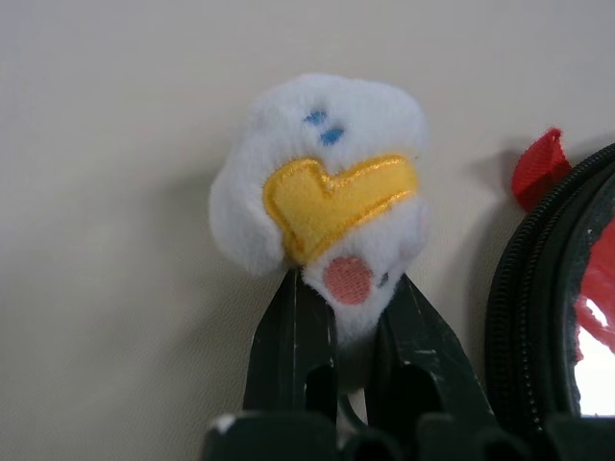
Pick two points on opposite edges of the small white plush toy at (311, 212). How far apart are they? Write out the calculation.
True size ≈ 4.2 cm
Endpoints: (218, 173), (413, 256)
Size in the image = √((413 - 218)² + (256 - 173)²) = 212 px
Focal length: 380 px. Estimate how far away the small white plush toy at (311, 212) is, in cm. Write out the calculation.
Depth = focal length × true size / size in the image = 380 × 4.2 / 212 = 7.5 cm
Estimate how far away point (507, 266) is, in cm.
10.2
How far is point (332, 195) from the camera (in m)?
0.071
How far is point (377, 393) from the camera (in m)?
0.069
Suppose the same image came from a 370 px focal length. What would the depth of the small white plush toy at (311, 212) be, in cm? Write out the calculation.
Depth = focal length × true size / size in the image = 370 × 4.2 / 212 = 7.3 cm
